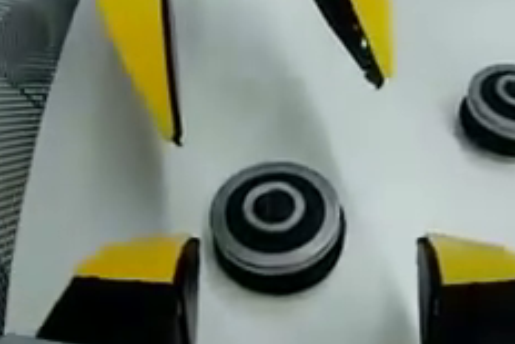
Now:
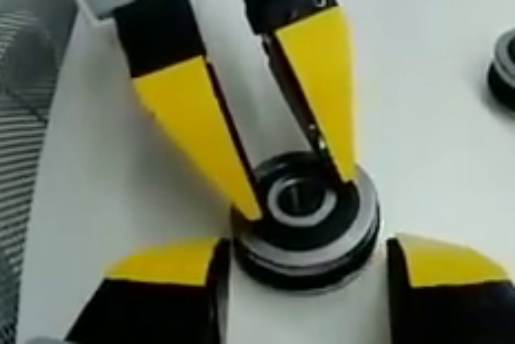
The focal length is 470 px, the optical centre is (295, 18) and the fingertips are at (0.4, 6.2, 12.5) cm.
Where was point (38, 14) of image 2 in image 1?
out of view
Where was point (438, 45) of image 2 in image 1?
[418, 71]
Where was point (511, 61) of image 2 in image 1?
[482, 99]
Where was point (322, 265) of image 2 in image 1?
[291, 267]
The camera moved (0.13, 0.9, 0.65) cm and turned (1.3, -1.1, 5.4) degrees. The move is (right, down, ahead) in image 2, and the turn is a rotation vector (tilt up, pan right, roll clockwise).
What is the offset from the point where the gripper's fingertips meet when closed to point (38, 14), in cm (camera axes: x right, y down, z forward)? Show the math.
Same point in image 1: out of view, so can't triangulate
Depth ≈ 25.7 cm
Right of the camera ≈ -15.7 cm
Down from the camera ≈ -0.3 cm
Offset = (right, down, depth) - fingertips = (-15.7, -0.3, 25.7) - (0.4, 6.2, 12.5) = (-16.1, -6.5, 13.2) cm
Between the fingers? no
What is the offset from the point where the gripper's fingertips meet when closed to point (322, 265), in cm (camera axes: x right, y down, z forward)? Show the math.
Same point in image 1: (291, 267)
Lens distortion: too large to triangulate
Depth ≈ 11.1 cm
Right of the camera ≈ 0.7 cm
Down from the camera ≈ 6.5 cm
Offset = (right, down, depth) - fingertips = (0.7, 6.5, 11.1) - (0.4, 6.2, 12.5) = (0.3, 0.3, -1.4) cm
Between the fingers? yes
